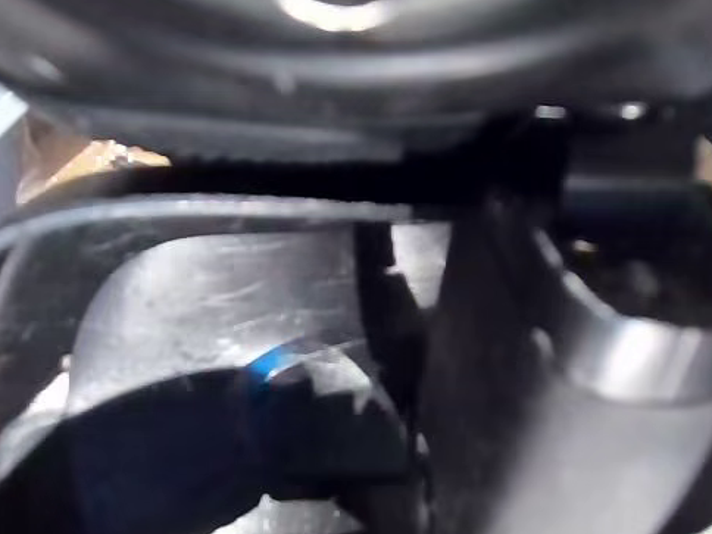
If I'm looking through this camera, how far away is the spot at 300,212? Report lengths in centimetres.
7.1 centimetres
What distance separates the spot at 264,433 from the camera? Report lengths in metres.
0.123 metres
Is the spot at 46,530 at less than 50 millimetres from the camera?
No
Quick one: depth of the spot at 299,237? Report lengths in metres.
0.120 metres
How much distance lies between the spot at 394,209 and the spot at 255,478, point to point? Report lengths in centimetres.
9.3 centimetres
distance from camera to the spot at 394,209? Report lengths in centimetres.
7.1 centimetres
